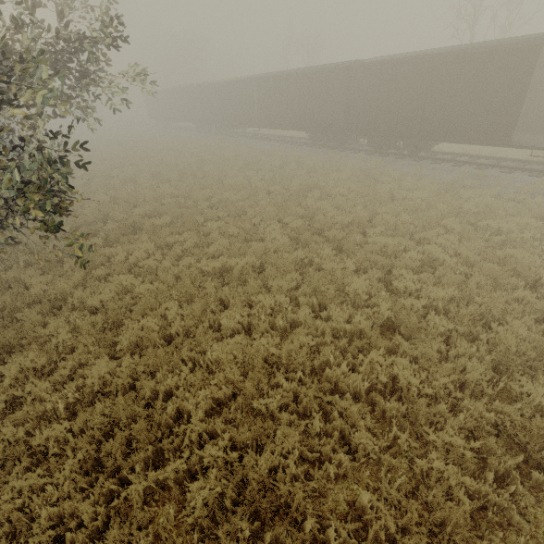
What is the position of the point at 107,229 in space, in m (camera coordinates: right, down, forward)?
(-6.12, -1.58, 10.81)

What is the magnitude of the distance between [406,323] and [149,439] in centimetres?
501

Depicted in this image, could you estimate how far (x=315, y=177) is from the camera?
16.1m

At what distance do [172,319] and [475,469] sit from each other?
226 inches

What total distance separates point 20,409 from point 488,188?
52.9 feet

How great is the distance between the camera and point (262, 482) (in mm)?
3770

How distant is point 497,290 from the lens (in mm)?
7044

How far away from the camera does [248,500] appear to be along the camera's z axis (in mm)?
4020

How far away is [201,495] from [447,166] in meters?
16.7

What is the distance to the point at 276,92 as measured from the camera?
21.6 m

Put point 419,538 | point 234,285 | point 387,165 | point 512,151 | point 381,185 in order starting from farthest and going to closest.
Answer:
1. point 512,151
2. point 387,165
3. point 381,185
4. point 234,285
5. point 419,538

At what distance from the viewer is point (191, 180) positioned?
1694 cm

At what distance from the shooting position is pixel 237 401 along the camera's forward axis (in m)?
4.99

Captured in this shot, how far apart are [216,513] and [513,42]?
16.9 metres

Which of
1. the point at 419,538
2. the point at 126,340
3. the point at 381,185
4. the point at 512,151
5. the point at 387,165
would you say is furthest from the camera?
the point at 512,151

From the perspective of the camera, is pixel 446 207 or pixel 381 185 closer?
pixel 446 207

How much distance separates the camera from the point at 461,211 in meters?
10.3

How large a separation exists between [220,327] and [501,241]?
8269mm

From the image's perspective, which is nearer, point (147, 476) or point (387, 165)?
point (147, 476)

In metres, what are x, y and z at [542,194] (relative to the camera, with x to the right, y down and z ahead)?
(10.20, -2.94, 11.38)

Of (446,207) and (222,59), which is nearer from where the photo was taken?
(446,207)

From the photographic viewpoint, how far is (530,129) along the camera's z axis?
14281 millimetres
